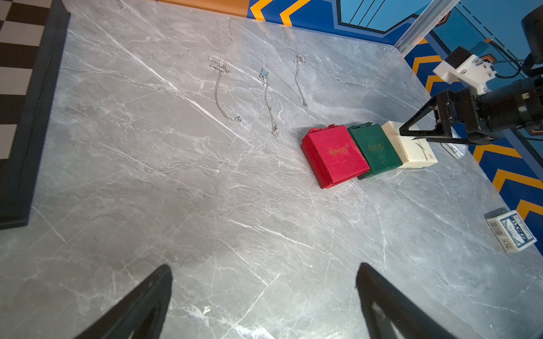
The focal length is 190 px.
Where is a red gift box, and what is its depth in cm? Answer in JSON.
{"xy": [334, 157], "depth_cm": 30.2}
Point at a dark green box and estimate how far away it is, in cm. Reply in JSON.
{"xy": [368, 136], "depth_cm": 35.0}
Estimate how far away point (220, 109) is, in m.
0.317
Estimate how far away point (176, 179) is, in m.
0.249
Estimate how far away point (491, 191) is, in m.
0.463
